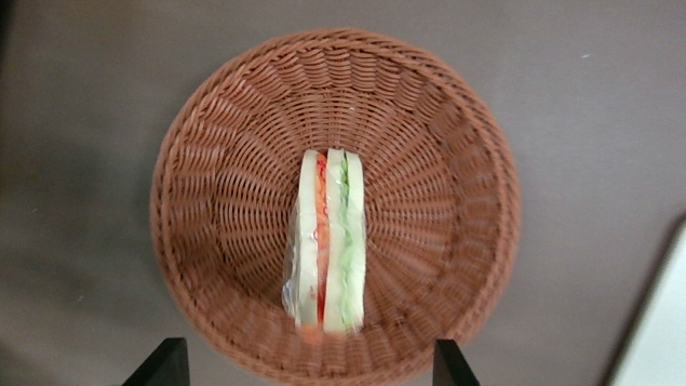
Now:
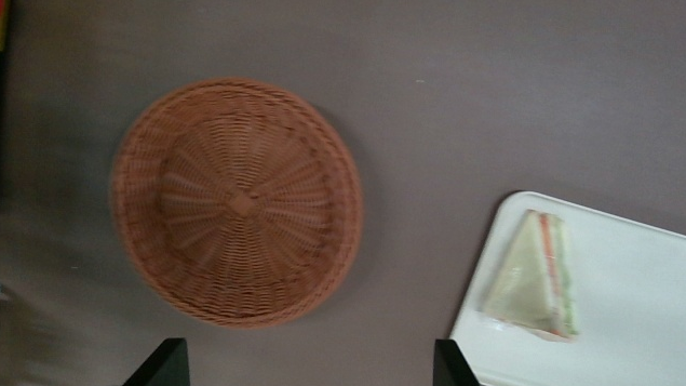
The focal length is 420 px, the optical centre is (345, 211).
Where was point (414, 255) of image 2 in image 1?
[559, 291]
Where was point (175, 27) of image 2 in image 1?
out of view
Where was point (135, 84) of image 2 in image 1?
[192, 43]
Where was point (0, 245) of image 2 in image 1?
out of view
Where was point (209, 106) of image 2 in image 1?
[301, 73]
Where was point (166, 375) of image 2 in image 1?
on the gripper
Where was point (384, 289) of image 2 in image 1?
[514, 337]
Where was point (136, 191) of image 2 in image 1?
[186, 191]
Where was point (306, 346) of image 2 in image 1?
out of view
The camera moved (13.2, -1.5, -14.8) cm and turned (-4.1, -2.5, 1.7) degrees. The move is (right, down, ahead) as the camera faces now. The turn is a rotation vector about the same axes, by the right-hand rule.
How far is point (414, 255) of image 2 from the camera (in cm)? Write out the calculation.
Same point in image 1: (559, 291)
Lens distortion: small
With the camera's turn undone = (559, 291) rotated by (4.1, 2.5, -1.7) degrees = (582, 255)
Shift in x = 582 - 414 = 168 px
Pixels from centre = 582 - 345 = 237 px
Depth = (focal length × move right - pixels from centre × move ahead) / shift = (420 × 13.2 - 237 × (-14.8)) / 168 = (5544 - (-3507.6)) / 168 = 9051.6 / 168 = 53.9 cm
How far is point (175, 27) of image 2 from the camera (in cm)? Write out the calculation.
Same point in image 1: out of view, so can't triangulate
Depth ≈ 49.0 cm
